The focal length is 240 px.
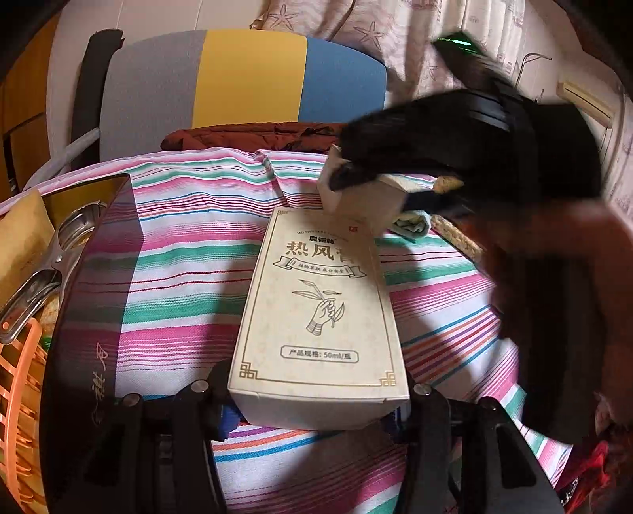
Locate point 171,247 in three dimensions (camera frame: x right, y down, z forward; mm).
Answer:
(-99, -20, 152)

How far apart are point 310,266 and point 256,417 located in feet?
0.22

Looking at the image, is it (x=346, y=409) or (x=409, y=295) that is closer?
(x=346, y=409)

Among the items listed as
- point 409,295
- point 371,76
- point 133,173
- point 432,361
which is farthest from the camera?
point 371,76

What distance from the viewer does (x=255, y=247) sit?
17.1 centimetres

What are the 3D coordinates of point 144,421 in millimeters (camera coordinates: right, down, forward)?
(-57, 49, 57)

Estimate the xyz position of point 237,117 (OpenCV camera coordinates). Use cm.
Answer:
(-25.3, -54.3, 67.5)

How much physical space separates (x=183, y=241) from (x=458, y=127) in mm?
176

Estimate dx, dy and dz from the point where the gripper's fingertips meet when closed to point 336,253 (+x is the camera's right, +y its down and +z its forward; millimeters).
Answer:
(12, -45, -16)

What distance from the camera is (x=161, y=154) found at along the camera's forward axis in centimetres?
27.7

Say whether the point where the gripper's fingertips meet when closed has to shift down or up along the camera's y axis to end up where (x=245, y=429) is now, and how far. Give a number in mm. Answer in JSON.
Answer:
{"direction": "down", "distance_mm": 32}

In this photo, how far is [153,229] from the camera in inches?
6.33

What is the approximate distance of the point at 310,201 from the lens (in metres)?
0.24

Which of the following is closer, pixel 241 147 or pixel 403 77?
pixel 241 147

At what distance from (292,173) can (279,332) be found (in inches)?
9.71

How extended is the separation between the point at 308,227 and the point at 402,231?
0.14m

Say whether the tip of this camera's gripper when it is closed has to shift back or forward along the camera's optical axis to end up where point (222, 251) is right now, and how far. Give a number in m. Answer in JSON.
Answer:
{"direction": "forward", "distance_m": 0.029}

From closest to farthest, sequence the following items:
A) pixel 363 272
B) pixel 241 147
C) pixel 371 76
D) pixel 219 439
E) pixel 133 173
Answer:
pixel 219 439 < pixel 363 272 < pixel 133 173 < pixel 241 147 < pixel 371 76

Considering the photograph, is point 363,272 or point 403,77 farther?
point 403,77

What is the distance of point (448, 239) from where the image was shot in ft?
0.85

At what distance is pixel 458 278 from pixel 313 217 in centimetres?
16.2

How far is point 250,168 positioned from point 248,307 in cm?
25.1

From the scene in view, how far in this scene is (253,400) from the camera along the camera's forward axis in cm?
6.8

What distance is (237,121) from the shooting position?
0.69m

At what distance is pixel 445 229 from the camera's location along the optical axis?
259 mm

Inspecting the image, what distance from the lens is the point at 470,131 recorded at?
0.06 metres

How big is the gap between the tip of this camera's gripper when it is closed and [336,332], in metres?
0.05
